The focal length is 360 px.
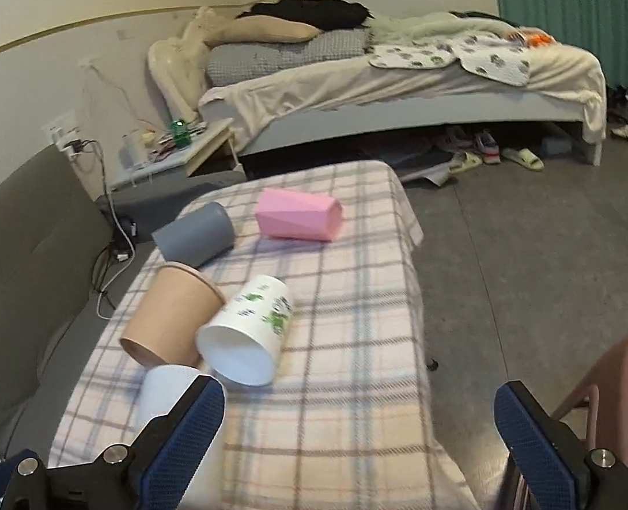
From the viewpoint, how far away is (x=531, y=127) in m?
1.633

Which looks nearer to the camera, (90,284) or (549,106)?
(90,284)

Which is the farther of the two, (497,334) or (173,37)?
(173,37)

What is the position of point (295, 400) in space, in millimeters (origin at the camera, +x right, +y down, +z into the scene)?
(-17, 116, 270)

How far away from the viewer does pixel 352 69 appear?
1405 millimetres

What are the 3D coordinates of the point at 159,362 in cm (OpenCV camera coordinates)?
(-14.2, 9.3, 29.0)

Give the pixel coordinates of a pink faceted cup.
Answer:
(299, 215)

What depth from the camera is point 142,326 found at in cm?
28.6

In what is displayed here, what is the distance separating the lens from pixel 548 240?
1044 millimetres

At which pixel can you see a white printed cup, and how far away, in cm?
(246,333), 25.7 cm

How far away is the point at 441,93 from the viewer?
1.363 meters

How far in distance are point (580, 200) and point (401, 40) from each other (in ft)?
4.102

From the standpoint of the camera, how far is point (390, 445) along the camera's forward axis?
218mm

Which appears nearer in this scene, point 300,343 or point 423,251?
point 300,343

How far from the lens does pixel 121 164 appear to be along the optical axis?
131.9 cm

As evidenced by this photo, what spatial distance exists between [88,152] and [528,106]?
72.30 inches

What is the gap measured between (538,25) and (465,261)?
2.622 m

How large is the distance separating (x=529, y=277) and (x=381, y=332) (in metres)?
0.871

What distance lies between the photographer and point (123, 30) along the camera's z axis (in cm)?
123.7
